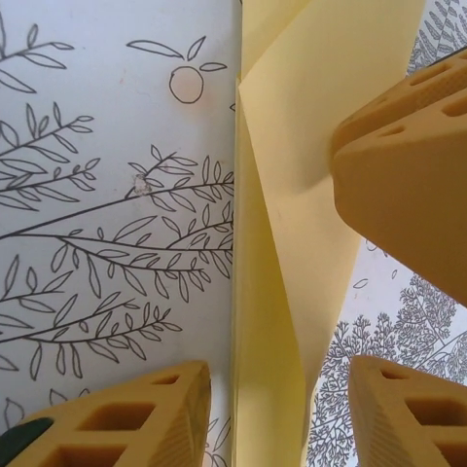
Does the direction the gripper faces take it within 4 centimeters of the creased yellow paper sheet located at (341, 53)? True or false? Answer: false
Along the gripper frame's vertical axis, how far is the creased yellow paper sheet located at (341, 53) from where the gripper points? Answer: up: 7.2 centimeters
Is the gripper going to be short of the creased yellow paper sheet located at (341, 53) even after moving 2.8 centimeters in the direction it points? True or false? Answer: true
